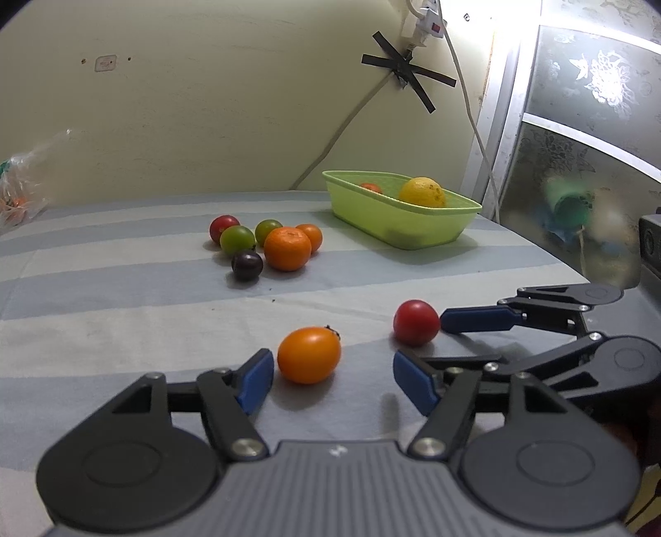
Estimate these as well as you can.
Which has the larger depth value, the point at (277, 86) or the striped worktop located at (124, 314)?
Answer:
the point at (277, 86)
Between the point at (103, 148) and the orange tomato located at (309, 354), which is further from where the shot was taken?
Answer:
the point at (103, 148)
How far into the scene is the point at (141, 164), counting from the camera?
Answer:
0.376 m
Give me the range from the camera to the point at (247, 519).
Answer:
0.038 m
Guess how far the point at (414, 316) is from the lens.
Answer:
0.190 m
does the point at (124, 274) sit closer to the lens than the point at (247, 106) does
Answer yes or no.
Answer:
yes
